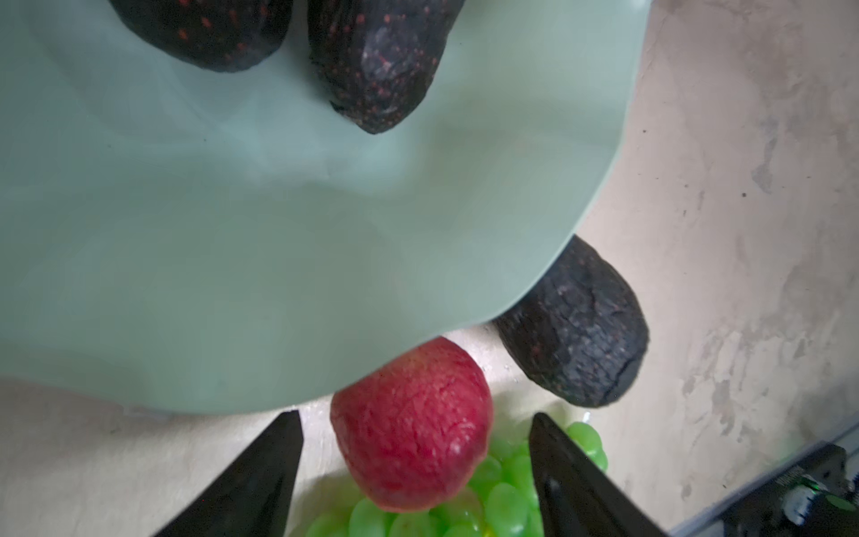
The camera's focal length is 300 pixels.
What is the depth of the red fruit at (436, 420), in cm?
10.1
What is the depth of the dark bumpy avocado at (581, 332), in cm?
11.8
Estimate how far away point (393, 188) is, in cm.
13.2
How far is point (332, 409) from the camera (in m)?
0.11
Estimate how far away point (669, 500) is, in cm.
22.5
